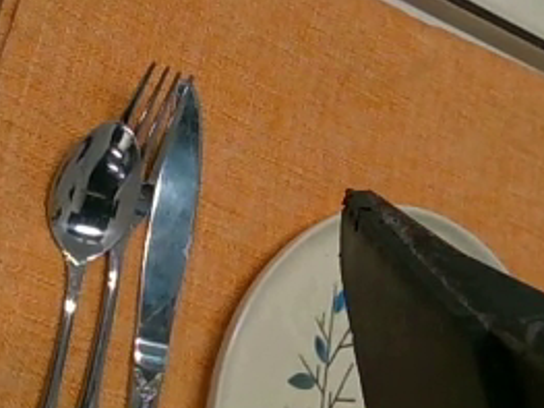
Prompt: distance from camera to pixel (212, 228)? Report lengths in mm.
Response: About 346 mm from the camera.

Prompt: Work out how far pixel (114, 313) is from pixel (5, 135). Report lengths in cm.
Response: I'd say 8.1 cm.

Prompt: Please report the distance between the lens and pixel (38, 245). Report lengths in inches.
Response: 11.7 in, roughly.

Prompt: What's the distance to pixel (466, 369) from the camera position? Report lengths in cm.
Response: 9.1 cm or so.

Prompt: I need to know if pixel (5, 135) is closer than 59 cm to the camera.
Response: yes

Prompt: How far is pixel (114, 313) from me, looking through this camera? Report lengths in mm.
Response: Somewhere near 315 mm.

